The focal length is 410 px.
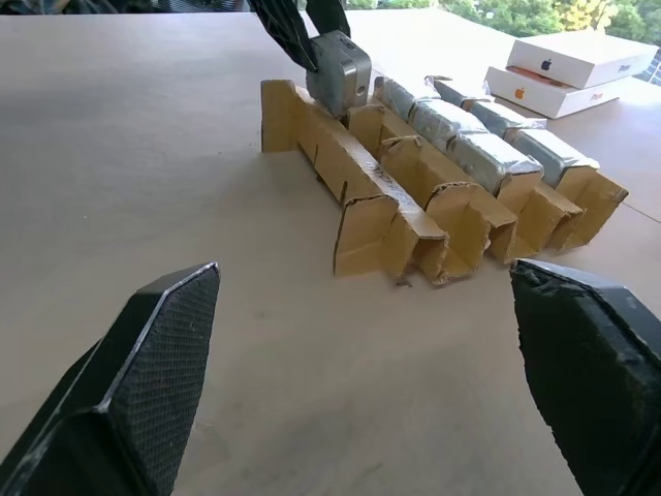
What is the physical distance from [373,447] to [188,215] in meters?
0.150

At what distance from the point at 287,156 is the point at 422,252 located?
0.132 meters

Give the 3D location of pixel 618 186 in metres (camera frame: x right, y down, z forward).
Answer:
(0.157, -0.032, 0.217)

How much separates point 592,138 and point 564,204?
23.2cm

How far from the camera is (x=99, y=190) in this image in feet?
0.752

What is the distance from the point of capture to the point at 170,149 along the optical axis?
273 mm

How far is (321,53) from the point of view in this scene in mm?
242

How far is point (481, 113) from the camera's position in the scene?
262 millimetres

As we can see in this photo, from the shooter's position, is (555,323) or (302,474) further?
(302,474)

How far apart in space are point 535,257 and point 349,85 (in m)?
0.144

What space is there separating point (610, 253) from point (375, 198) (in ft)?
0.528

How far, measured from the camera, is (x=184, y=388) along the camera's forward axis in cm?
7.8

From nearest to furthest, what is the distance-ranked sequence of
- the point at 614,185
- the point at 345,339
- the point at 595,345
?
the point at 595,345
the point at 345,339
the point at 614,185

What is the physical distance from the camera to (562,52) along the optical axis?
1.301ft

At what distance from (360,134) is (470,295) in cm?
12.0

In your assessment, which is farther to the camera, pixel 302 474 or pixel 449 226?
pixel 449 226

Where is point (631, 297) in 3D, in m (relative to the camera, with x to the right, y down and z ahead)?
(0.052, 0.009, 0.069)

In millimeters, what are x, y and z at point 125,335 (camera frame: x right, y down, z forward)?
(-32, 14, 65)

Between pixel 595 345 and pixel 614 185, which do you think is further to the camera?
pixel 614 185

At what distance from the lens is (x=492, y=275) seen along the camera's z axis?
0.215m

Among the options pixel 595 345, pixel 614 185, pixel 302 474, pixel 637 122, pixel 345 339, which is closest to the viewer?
pixel 595 345

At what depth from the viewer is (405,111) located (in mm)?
260

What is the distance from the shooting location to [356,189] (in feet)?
0.704
